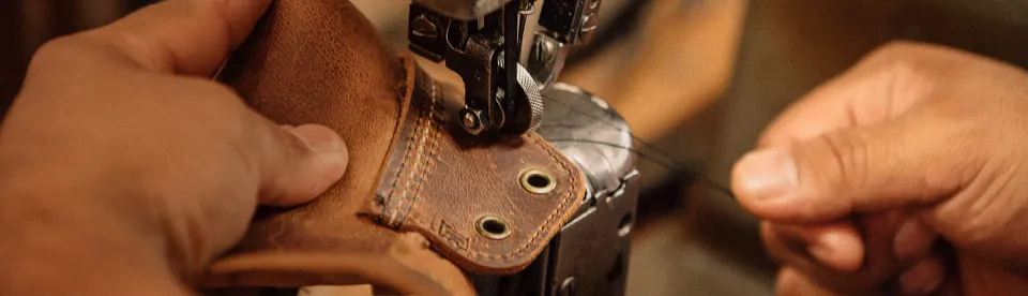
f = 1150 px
Distance of the tan leather panel at pixel (471,187) from the lens? Roughly is fine. 0.29 m
